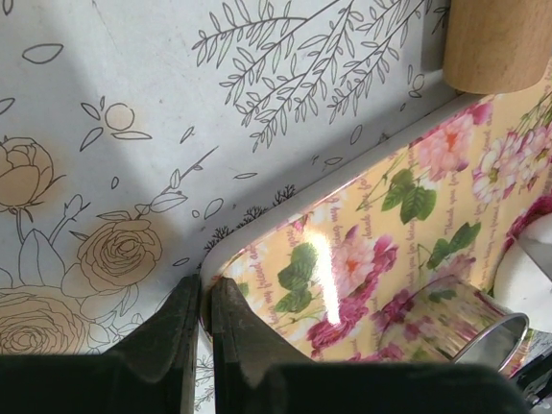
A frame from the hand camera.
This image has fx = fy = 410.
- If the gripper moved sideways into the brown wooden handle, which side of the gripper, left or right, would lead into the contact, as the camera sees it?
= right
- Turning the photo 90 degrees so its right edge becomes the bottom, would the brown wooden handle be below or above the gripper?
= below
